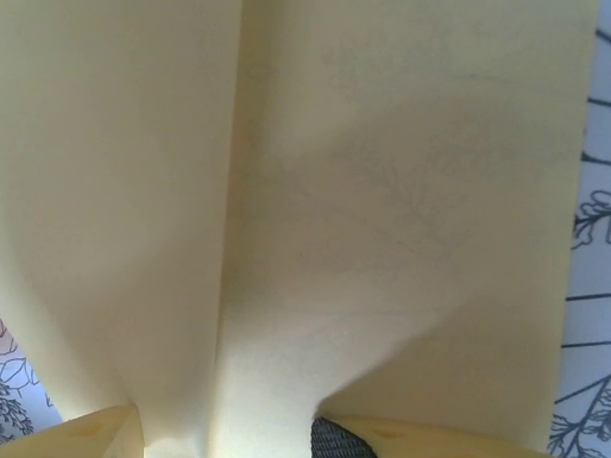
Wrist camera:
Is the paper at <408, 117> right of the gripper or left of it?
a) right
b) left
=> a)
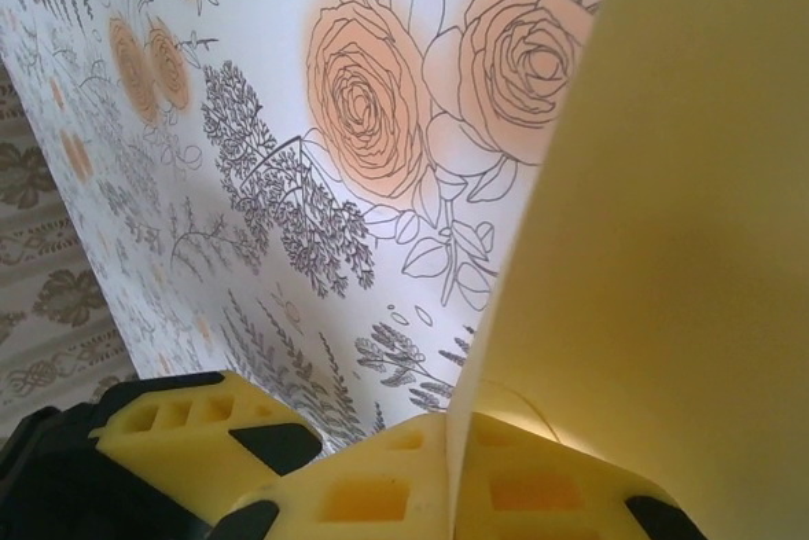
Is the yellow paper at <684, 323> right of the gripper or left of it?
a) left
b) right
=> b)
